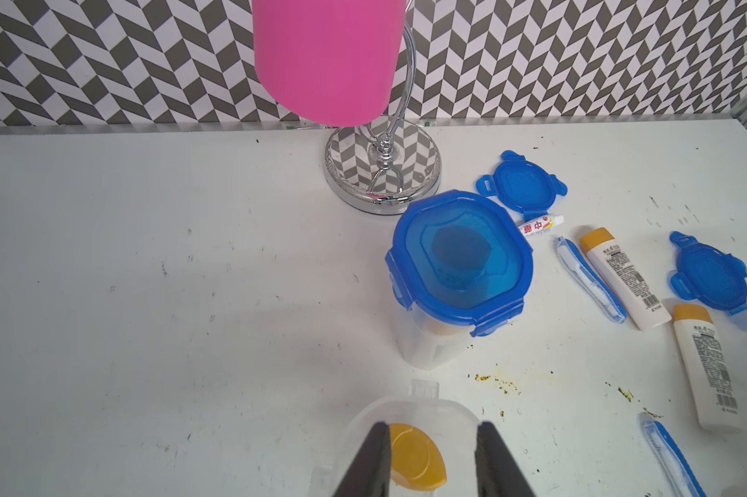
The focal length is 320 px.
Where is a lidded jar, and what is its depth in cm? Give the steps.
Position in the image: (460, 261)
Opposite edges: (398, 302), (516, 227)
Span in the image = √((516 − 398)² + (302 − 227)²) = 140 px
True span ≈ 8.7 cm
Distance from the camera = focal length × true span / span in the image = 320 × 8.7 / 140 = 19.9 cm
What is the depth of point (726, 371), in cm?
31.5
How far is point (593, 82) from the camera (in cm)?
49.6
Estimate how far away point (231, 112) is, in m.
0.413
